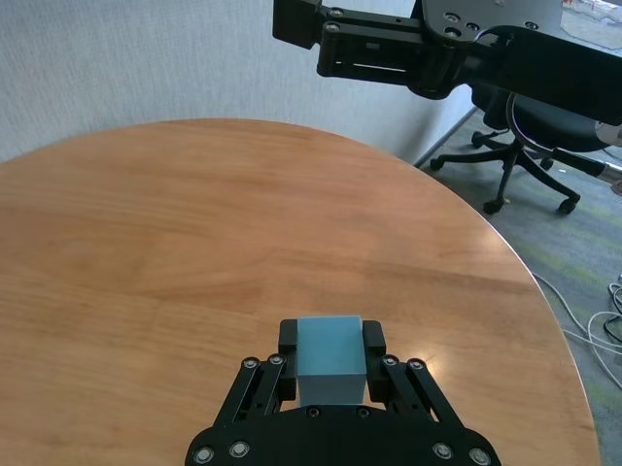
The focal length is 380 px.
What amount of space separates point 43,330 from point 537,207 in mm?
1919

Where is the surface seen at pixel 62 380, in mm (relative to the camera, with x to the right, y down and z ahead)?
(-161, 94, 249)

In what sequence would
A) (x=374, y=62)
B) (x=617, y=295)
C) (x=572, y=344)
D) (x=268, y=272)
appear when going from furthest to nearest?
(x=617, y=295)
(x=572, y=344)
(x=268, y=272)
(x=374, y=62)

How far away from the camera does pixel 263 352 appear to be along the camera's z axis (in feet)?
0.890

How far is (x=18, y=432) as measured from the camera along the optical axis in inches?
8.86

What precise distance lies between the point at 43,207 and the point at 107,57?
21.1 centimetres

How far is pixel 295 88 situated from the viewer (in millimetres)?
796

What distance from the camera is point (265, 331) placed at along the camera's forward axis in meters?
0.284

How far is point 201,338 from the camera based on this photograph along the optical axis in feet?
0.909

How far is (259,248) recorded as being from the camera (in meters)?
0.347

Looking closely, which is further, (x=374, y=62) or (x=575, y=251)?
(x=575, y=251)

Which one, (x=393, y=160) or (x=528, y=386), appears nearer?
(x=528, y=386)

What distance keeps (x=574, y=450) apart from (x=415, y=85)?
0.243 meters

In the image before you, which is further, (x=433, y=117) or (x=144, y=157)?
(x=433, y=117)

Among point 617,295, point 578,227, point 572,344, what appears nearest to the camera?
point 572,344

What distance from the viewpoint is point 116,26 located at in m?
0.452

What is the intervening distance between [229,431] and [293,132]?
443mm

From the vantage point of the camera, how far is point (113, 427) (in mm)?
230

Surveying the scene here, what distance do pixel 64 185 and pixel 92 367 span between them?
0.228m

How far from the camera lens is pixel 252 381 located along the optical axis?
0.136 metres

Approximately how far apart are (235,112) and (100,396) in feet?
1.801

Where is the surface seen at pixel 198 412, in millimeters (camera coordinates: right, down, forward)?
(-68, 111, 239)

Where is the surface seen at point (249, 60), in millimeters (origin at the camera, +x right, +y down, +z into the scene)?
(-98, -303, 652)
